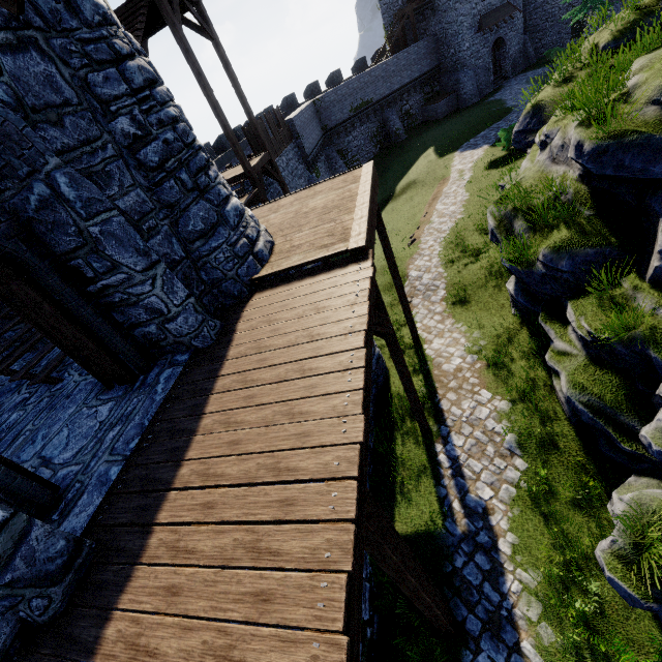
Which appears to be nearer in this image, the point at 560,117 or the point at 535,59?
the point at 560,117

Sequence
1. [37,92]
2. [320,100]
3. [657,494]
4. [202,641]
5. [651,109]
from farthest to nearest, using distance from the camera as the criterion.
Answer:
[320,100] → [651,109] → [657,494] → [37,92] → [202,641]

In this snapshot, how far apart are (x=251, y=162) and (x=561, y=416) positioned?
15.3 metres

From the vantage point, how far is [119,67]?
16.3 feet

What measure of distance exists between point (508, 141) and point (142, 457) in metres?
25.2

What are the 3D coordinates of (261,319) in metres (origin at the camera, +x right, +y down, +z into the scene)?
(-1.14, -0.19, 5.43)

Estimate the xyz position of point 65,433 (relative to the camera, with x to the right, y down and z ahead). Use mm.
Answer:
(-3986, 1546, 4973)

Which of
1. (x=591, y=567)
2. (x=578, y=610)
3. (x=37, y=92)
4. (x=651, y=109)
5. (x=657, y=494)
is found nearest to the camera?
(x=37, y=92)

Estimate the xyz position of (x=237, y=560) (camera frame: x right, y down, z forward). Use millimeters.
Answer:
(-746, 1826, 2639)

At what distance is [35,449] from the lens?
196 inches

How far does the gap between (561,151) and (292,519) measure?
1081 centimetres

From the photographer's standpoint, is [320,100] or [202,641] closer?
[202,641]

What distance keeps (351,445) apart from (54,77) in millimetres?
5692

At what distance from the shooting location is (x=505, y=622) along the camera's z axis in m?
5.96

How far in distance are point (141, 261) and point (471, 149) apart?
25947 millimetres

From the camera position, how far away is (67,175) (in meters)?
3.90

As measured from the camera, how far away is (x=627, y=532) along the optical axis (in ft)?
16.2

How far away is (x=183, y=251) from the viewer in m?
5.63

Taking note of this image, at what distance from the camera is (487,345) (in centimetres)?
1023

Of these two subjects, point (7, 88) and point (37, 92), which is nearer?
point (7, 88)

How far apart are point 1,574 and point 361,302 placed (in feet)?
14.3

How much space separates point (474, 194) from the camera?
17594mm

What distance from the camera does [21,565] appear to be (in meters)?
2.76
